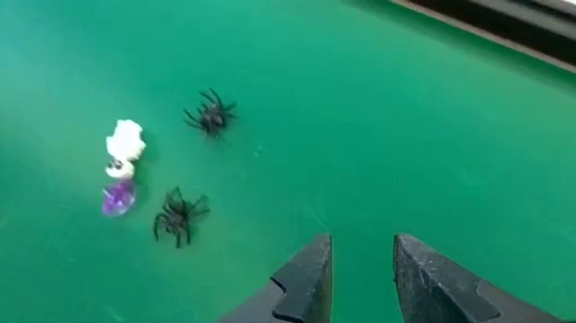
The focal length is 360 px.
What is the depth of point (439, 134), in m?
0.190
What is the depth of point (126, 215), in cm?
20.9
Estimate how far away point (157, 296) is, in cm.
19.5
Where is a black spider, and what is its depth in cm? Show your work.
Location: (215, 112)
Endpoints: (200, 128), (219, 98)
Size in pixels = sqrt((219 - 200)^2 + (128 - 98)^2) = 36 px
Physical size: about 2.2 cm
Distance = focal length * physical size / size in pixels = 360 * 2.2 / 36 = 22.0 cm
